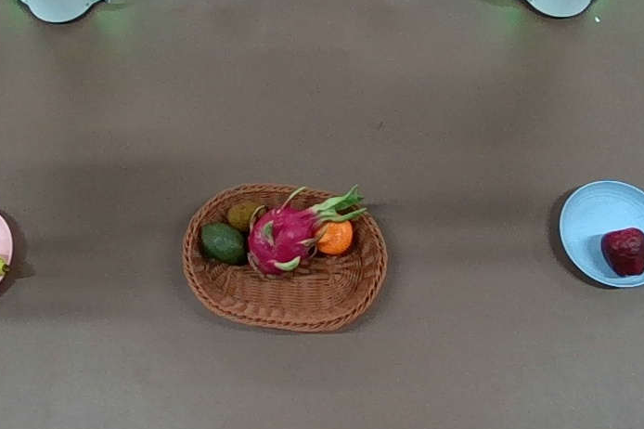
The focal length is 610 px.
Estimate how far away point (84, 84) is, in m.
1.24
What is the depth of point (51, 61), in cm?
126.4
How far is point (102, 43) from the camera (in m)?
1.28
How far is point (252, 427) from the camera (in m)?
1.01
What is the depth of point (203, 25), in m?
1.29
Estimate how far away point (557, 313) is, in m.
1.06
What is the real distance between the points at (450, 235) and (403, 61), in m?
0.38
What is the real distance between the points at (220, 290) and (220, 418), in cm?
21.1
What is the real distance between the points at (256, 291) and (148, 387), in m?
0.24
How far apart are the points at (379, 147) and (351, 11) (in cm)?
31.4
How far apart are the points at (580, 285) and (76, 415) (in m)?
0.89
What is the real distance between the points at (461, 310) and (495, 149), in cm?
32.3
